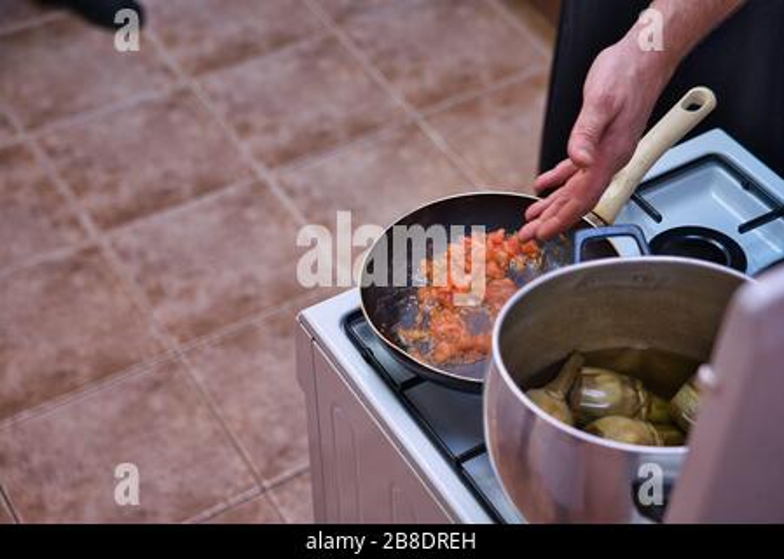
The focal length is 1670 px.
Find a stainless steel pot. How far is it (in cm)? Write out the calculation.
Location: (589, 327)
Endpoints: (526, 516), (659, 257)
Size in the image = √((659 - 526)² + (516 - 257)²) = 291 px
Physical size ≈ 24.8 cm
Distance from the camera = focal length · physical size / size in the image = 1670 · 24.8 / 291 = 142.3 cm
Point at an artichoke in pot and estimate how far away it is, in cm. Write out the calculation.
Location: (615, 397)
Endpoints: (573, 390), (669, 409)
Size in the image = √((669 - 573)² + (409 - 390)²) = 98 px
Physical size ≈ 8.7 cm
Distance from the camera = focal length · physical size / size in the image = 1670 · 8.7 / 98 = 148.3 cm
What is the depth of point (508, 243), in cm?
166.6
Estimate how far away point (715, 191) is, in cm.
179.7
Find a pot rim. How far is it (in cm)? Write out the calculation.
Location: (571, 271)
Endpoints: (491, 453), (659, 257)
Size in the image = √((659 - 491)² + (453 - 257)²) = 258 px
Physical size ≈ 20.7 cm
Distance from the camera = focal length · physical size / size in the image = 1670 · 20.7 / 258 = 134.0 cm
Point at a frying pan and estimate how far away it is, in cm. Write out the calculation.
Location: (500, 213)
Endpoints: (367, 318), (713, 105)
Size in the image = √((713 - 367)² + (318 - 105)²) = 406 px
Physical size ≈ 40.6 cm
Distance from the camera = focal length · physical size / size in the image = 1670 · 40.6 / 406 = 167.0 cm
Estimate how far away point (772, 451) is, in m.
1.20
